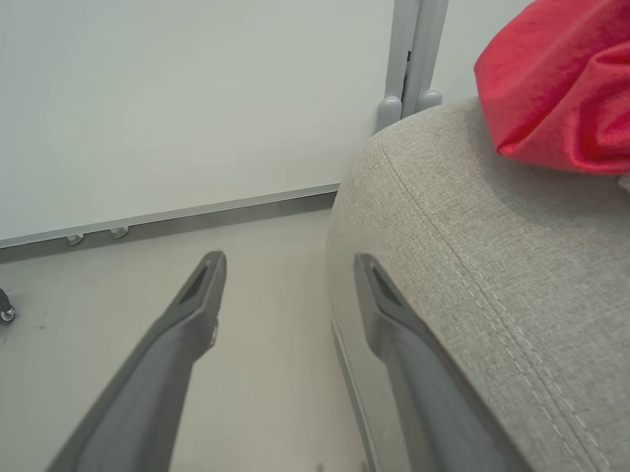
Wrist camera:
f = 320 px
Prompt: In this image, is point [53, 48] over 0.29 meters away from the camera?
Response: Yes

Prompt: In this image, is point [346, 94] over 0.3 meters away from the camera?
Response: Yes

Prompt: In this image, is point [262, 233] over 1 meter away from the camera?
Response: No

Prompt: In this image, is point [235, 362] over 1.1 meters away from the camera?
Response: No

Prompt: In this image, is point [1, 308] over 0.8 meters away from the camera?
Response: No

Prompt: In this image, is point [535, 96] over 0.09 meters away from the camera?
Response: Yes

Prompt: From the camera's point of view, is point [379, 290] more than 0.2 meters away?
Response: No

